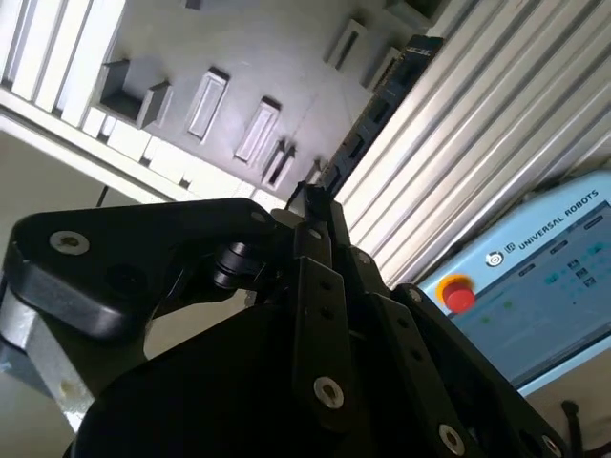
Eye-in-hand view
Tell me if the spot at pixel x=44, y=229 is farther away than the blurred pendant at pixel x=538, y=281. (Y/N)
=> N
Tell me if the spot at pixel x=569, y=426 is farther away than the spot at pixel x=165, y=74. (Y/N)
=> Y
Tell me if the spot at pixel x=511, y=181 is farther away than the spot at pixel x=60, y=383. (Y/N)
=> Y
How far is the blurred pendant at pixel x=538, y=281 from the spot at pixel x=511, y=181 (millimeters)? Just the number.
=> 110
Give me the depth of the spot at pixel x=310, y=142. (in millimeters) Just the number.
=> 331
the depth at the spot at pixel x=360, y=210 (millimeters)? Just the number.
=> 374
